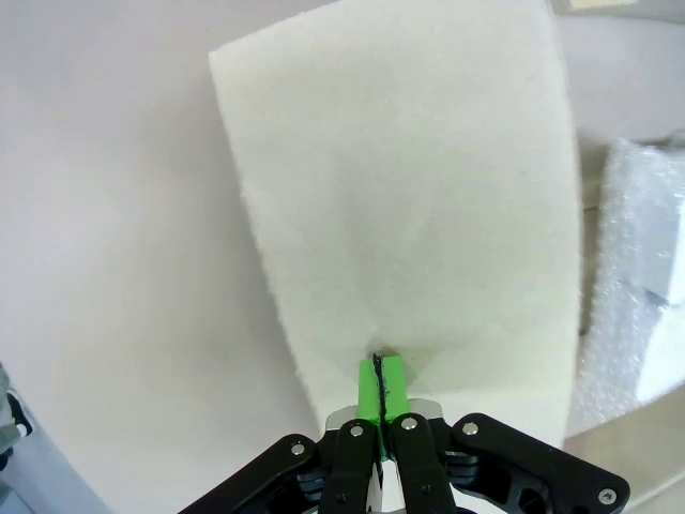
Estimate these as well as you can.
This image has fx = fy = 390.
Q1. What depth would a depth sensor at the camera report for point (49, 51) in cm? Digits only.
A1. 18.4

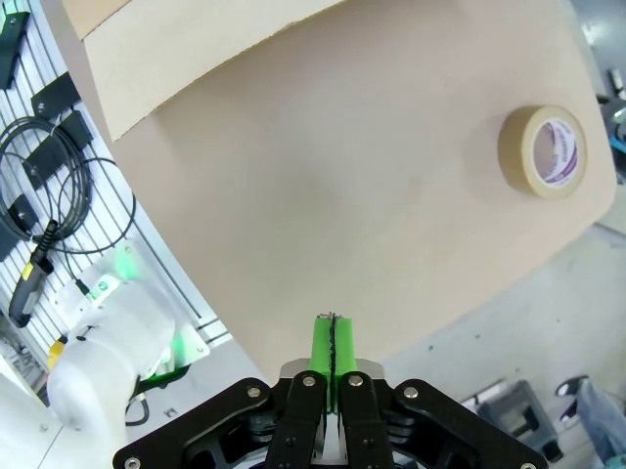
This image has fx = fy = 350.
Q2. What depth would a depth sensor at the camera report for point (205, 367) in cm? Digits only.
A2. 130.7

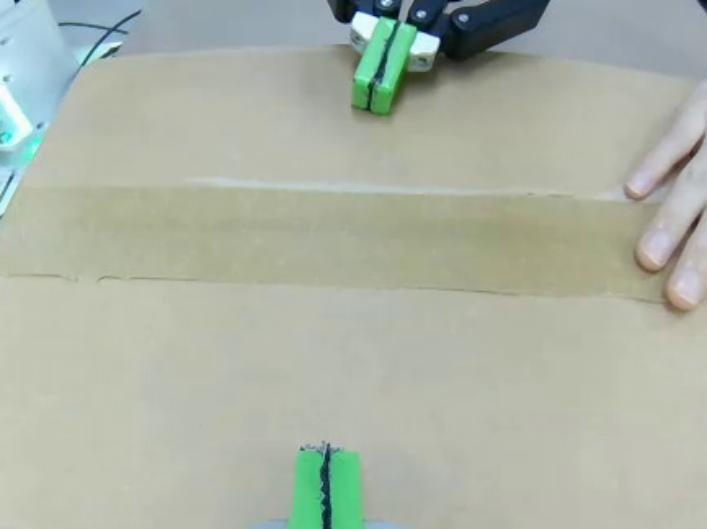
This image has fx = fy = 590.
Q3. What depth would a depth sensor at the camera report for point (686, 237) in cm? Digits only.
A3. 21.4

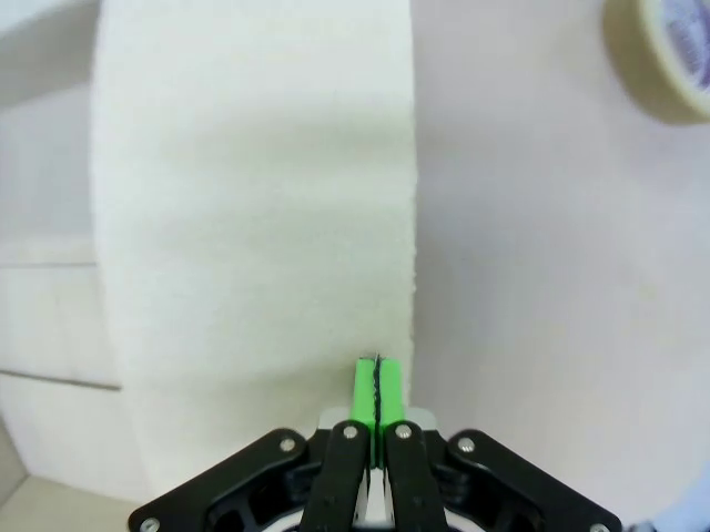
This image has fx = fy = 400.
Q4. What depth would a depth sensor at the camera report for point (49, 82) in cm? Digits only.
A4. 20.3

